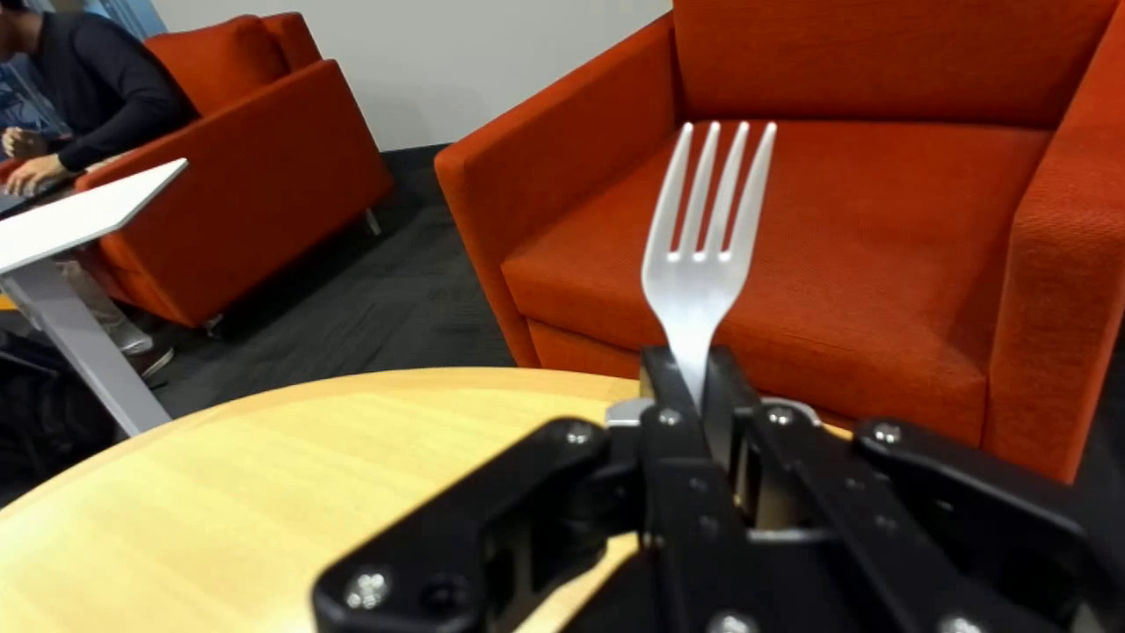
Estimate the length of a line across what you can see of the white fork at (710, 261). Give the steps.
Actual size ≈ 2.7 cm
Edges: (647, 247), (748, 270)
Size in pixels = √((748 − 647)² + (270 − 247)²) = 104 px
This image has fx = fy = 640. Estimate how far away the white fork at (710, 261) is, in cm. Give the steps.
Distance = focal length × actual size ÷ size in pixels = 640 × 2.7 ÷ 104 = 16.6 cm
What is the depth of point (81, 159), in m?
1.67
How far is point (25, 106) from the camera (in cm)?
211.4
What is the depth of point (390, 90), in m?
2.71
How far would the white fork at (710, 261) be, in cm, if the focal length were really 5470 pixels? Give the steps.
Distance = focal length × actual size ÷ size in pixels = 5470 × 2.7 ÷ 104 = 142.0 cm
